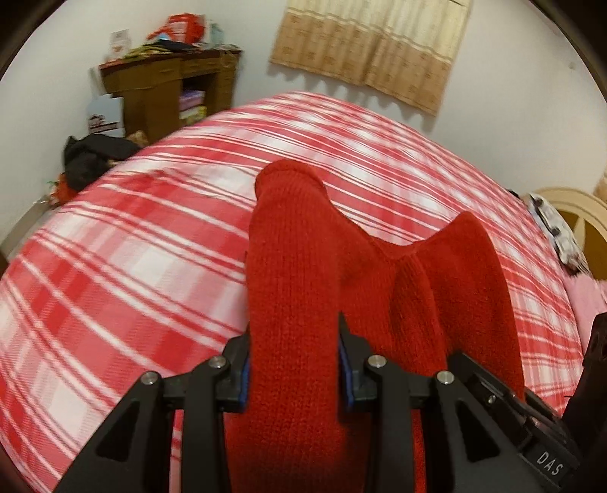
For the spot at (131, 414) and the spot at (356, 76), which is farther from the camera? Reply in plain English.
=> The more distant is the spot at (356, 76).
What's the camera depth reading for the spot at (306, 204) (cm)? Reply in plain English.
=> The spot at (306, 204) sits about 11.3 cm away.
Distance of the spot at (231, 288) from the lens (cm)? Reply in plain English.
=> Estimated at 21.3 cm.
